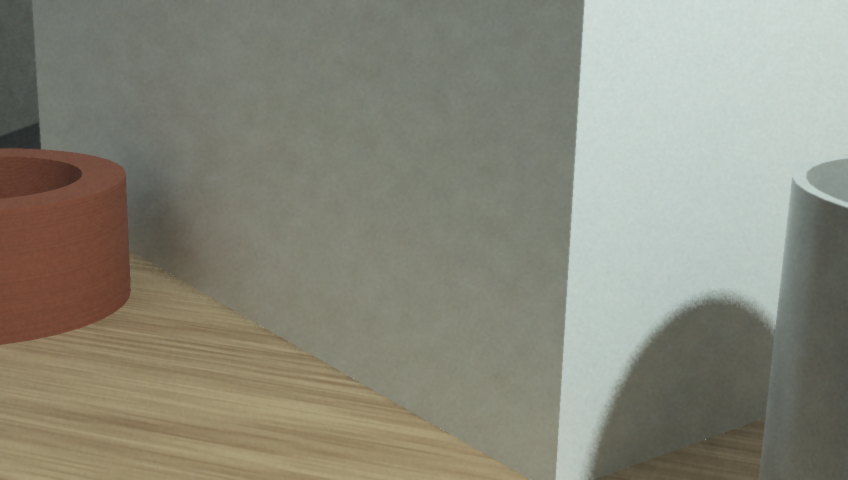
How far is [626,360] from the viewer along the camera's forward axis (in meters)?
0.33

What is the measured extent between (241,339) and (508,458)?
0.429 ft

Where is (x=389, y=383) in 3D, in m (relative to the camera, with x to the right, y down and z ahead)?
(-0.011, 0.045, 0.380)

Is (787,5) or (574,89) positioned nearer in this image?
(574,89)

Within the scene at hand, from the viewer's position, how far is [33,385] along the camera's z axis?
385 mm

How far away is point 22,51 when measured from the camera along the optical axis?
4744mm

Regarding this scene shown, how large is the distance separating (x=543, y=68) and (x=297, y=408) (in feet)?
0.45

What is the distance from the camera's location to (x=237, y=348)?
1.382 ft

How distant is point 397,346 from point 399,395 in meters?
0.02

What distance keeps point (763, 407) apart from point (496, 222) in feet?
0.37

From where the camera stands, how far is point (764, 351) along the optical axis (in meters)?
0.37

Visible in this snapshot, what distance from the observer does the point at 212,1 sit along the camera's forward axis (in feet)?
1.44

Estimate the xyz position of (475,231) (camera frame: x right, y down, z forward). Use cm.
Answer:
(1.4, -0.2, 33.4)

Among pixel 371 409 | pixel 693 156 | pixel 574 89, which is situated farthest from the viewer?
pixel 371 409

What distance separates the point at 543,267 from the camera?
31.4 centimetres

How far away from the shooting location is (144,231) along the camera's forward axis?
518 mm

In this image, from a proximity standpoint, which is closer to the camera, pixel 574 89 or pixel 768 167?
pixel 574 89

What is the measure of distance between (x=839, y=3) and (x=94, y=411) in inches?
9.92

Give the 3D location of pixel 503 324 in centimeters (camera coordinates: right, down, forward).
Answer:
(2.2, 2.3, 33.0)

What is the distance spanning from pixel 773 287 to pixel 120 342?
8.73 inches

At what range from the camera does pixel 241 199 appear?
442 millimetres

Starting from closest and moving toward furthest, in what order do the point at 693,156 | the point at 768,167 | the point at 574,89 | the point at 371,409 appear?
the point at 574,89 → the point at 693,156 → the point at 768,167 → the point at 371,409

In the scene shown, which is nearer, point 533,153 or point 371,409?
point 533,153
